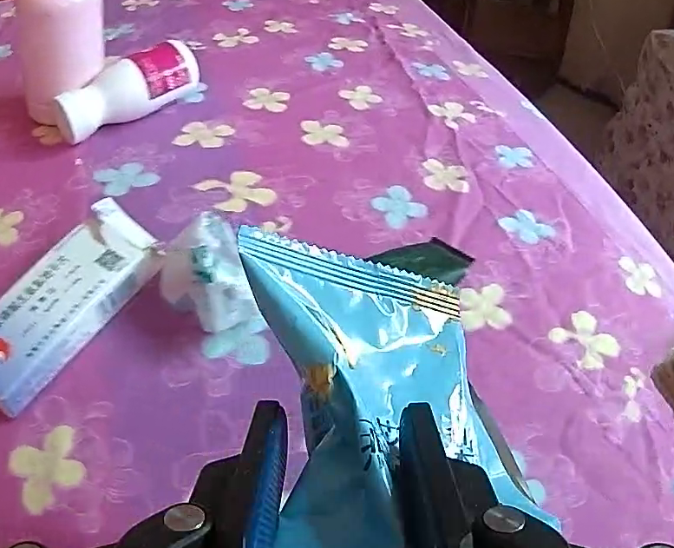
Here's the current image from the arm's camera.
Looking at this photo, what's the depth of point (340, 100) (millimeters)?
About 448 millimeters
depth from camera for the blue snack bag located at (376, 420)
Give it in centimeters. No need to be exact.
About 11 centimeters
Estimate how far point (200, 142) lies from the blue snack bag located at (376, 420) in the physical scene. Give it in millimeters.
About 313 millimeters
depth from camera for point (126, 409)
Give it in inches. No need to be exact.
About 9 inches
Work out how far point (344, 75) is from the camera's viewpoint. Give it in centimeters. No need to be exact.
About 48 centimeters
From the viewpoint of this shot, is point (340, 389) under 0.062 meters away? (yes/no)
No
